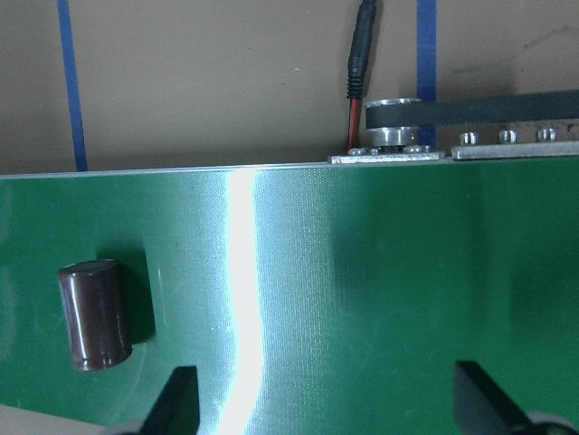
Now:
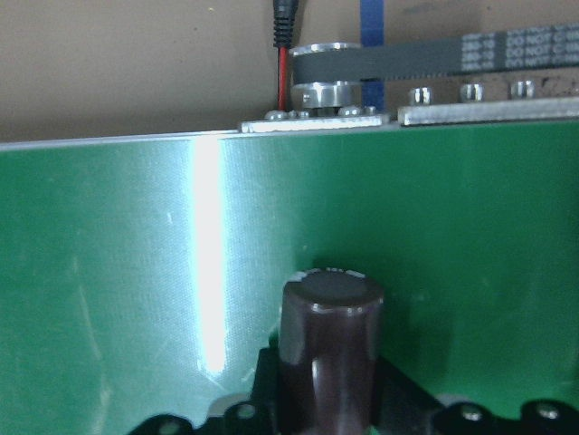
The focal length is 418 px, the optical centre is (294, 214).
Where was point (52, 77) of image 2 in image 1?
[165, 119]
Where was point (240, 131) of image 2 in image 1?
[329, 163]
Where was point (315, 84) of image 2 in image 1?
[383, 129]
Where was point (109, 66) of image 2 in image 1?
[212, 111]
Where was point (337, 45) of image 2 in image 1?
[402, 100]
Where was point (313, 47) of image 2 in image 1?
[383, 102]
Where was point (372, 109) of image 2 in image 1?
[427, 147]
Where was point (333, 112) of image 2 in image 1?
[397, 149]
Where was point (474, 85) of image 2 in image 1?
[510, 131]
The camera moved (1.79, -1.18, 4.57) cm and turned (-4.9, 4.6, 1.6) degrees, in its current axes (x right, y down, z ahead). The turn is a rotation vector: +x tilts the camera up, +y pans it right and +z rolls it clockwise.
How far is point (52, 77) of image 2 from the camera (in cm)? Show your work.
In image 1: (165, 119)
Lens distortion: small
With the camera's turn undone = (165, 119) rotated by (4.9, -4.6, -1.6) degrees = (120, 81)
Parallax in x = 120 - 52 = 68 px
Pixels from centre = 120 - 294 = -174 px
Depth = (focal length * move right - pixels from centre * move ahead) / parallax = (418 * 1.79 - (-174) * 4.57) / 68 = (748.22 - (-795.18)) / 68 = 1543.4 / 68 = 22.7 cm
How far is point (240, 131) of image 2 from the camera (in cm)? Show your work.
In image 1: (329, 163)
Lens distortion: small
With the camera's turn undone = (329, 163) rotated by (4.9, -4.6, -1.6) degrees = (294, 126)
Parallax in x = 294 - 240 = 54 px
Pixels from centre = 294 - 294 = 0 px
Depth = (focal length * move right - pixels from centre * move ahead) / parallax = (418 * 1.79 - 0 * 4.57) / 54 = (748.22 - 0) / 54 = 748.22 / 54 = 13.9 cm
